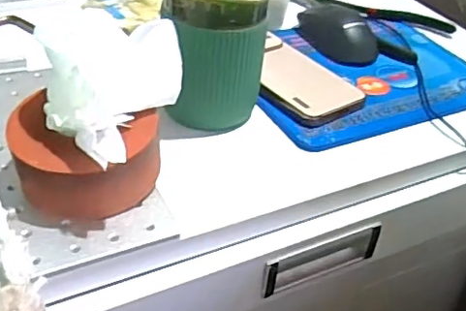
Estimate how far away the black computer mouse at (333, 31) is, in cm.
64.4
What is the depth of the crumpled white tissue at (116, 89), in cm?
39.4
